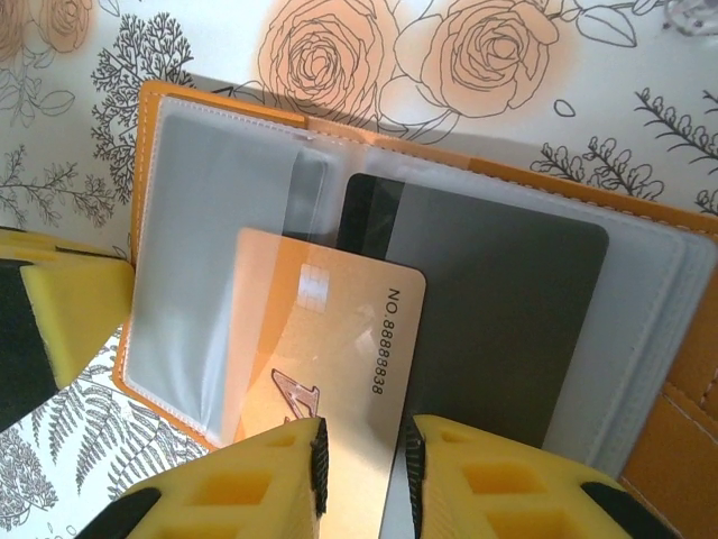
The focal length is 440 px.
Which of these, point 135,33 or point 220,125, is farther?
point 135,33

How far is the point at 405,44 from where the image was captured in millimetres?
101

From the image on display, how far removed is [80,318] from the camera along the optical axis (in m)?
0.12

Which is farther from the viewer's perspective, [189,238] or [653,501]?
[189,238]

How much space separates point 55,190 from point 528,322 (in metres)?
0.17

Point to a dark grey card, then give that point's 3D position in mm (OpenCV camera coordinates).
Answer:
(494, 326), at (26, 11, 85)

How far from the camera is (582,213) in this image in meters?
0.08

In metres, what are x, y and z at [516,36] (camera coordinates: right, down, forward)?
(0.032, -0.048, 0.090)

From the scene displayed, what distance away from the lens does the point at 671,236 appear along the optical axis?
73mm

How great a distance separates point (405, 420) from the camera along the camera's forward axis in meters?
0.10

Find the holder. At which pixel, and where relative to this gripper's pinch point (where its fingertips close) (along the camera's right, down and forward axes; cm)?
(152, 112), offset (-6.3, -8.2, 3.5)

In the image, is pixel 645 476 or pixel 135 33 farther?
pixel 135 33

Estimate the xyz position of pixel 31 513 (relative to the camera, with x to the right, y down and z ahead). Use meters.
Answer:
(-0.153, 0.113, 0.200)

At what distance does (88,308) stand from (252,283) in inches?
1.95

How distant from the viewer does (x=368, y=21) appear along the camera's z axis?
4.09 inches

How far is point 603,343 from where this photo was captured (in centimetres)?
7.8

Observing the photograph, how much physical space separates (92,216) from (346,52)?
111 millimetres

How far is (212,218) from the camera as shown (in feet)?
0.39

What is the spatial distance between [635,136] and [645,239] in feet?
0.07

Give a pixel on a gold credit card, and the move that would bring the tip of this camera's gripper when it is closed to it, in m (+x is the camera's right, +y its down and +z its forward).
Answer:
(325, 326), offset (-0.010, -0.022, 0.011)
